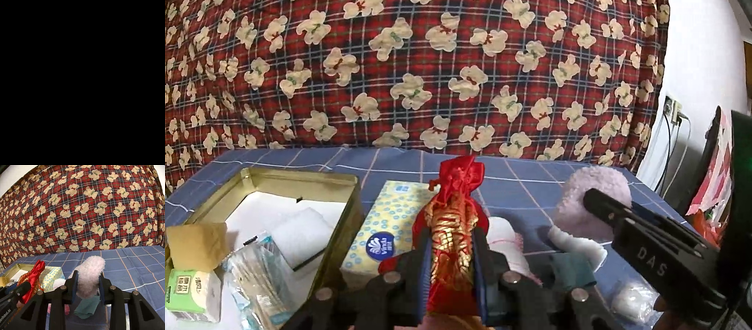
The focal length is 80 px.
Of the fluffy pink toy at pixel column 90, row 276 and the point at column 114, row 252, the one farther from the camera is the point at column 114, row 252.
Of the point at column 63, row 204 and the point at column 90, row 243, the one farther from the camera is the point at column 90, row 243.
Of the point at column 79, row 252 and the point at column 110, row 202, the one farther from the camera is the point at column 79, row 252.
The photo places the point at column 55, row 237 at a depth of 437 millimeters.
